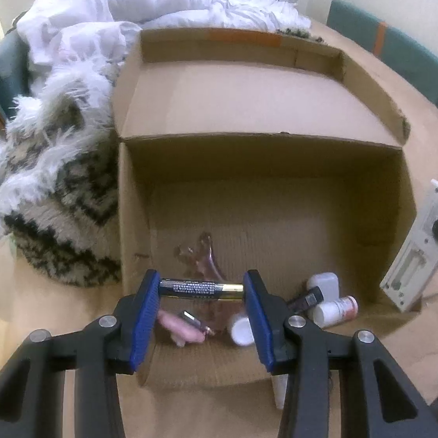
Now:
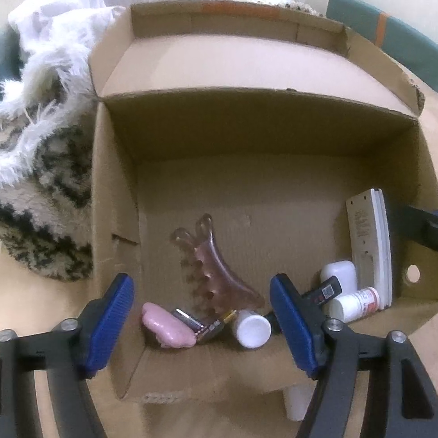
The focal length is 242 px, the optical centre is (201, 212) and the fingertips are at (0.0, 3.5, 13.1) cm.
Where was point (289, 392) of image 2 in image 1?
[276, 381]
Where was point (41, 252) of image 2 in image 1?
[60, 262]
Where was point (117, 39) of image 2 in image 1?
[132, 74]
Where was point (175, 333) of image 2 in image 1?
[188, 330]
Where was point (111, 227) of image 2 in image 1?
[134, 248]
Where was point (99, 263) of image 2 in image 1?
[127, 277]
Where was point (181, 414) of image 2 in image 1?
[185, 400]
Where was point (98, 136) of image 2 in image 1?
[122, 175]
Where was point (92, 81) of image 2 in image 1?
[113, 119]
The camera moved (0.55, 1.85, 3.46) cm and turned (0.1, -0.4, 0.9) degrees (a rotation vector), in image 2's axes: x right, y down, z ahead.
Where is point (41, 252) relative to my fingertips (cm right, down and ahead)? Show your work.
Same point in image 1: (60, 262)
Lens distortion: too large to triangulate
Estimated depth ≈ 20.7 cm
Right of the camera ≈ -16.5 cm
Down from the camera ≈ 4.2 cm
From the fingertips = (right, down, depth) − fingertips = (-16.5, 4.2, 20.7) − (0.0, 3.5, 13.1) = (-16.5, 0.7, 7.6) cm
Between the fingers? no
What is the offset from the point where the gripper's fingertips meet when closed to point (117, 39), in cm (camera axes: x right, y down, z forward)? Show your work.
Same point in image 1: (132, 74)
Lens distortion: too large to triangulate
Estimated depth ≈ 16.5 cm
Right of the camera ≈ -7.5 cm
Down from the camera ≈ -15.4 cm
From the fingertips = (right, down, depth) − fingertips = (-7.5, -15.4, 16.5) − (0.0, 3.5, 13.1) = (-7.5, -18.9, 3.4) cm
Between the fingers? no
